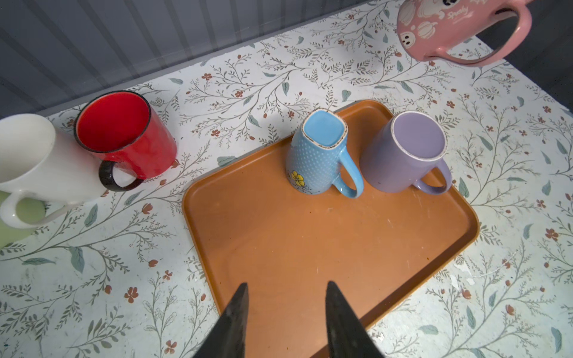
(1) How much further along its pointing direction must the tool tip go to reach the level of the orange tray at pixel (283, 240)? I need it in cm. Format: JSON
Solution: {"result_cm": 15.7}
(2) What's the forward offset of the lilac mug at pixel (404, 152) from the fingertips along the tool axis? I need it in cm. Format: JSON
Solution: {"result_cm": 17.0}
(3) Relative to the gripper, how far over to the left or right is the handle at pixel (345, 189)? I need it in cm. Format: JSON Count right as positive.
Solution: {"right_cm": 8.8}
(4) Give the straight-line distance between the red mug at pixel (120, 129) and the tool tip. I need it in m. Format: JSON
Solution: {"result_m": 0.335}
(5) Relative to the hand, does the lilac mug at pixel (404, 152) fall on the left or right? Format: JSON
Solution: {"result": "right"}
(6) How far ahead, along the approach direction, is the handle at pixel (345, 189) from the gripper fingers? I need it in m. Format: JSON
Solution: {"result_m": 0.194}
